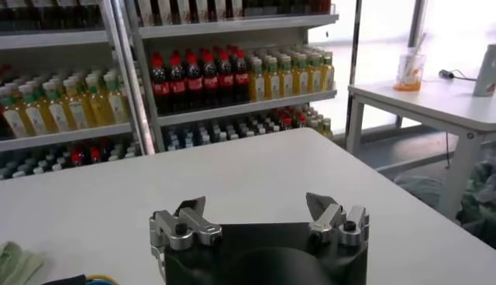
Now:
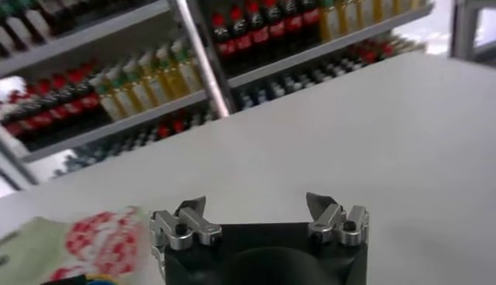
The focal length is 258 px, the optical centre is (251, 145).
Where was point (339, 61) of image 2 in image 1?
[263, 119]
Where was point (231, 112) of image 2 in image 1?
[154, 149]
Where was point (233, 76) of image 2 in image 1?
[164, 115]
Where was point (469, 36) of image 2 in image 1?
[357, 121]
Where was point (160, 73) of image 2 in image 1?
[85, 97]
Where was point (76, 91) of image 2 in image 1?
out of view
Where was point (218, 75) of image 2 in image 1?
[148, 111]
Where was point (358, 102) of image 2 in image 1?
[258, 162]
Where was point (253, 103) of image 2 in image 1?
[179, 143]
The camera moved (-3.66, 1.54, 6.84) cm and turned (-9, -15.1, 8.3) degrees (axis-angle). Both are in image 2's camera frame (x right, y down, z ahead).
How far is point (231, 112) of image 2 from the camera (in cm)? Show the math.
Same point in image 1: (154, 149)
Lens distortion: small
Corrected for the turn = (154, 149) rotated by (9, 15.1, -8.3) degrees = (224, 118)
Disparity in x = 224 - 231 = -7 px, too small to triangulate
Depth ~ 103.3 cm
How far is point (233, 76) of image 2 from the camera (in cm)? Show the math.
Same point in image 1: (164, 115)
Lens distortion: small
Corrected for the turn = (164, 115) rotated by (9, 15.1, -8.3) degrees = (227, 83)
Disparity in y = 83 - 76 = 7 px, too small to triangulate
Depth ~ 106.3 cm
